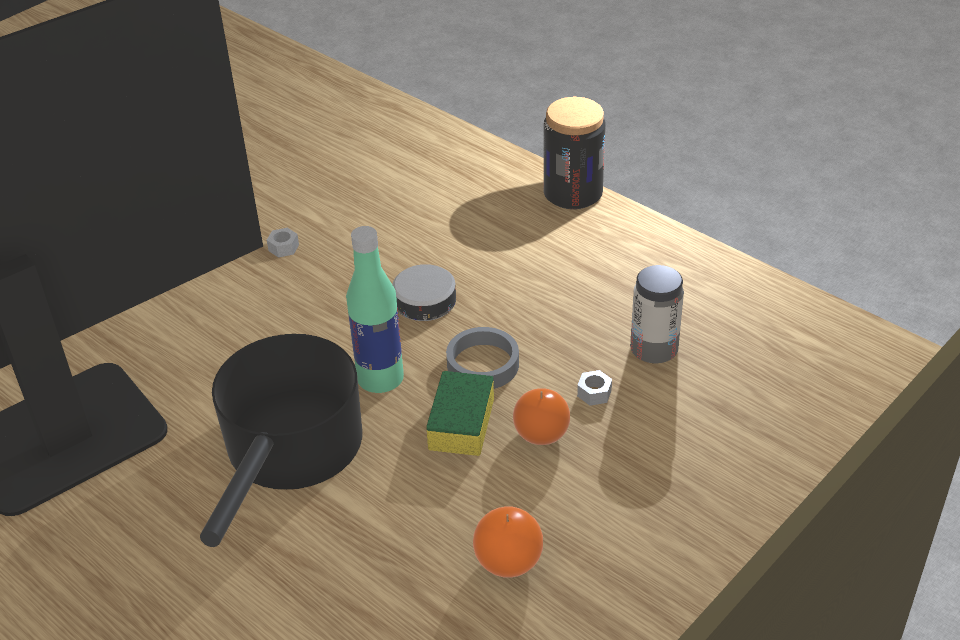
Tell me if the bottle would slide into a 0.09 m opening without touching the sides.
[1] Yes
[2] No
1
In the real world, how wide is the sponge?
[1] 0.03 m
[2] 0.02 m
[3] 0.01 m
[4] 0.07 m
4
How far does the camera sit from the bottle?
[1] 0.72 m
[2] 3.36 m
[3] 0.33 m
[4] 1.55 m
4
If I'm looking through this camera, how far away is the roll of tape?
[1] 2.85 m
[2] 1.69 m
2
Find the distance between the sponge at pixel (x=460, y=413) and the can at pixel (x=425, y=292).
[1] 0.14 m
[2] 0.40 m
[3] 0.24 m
3
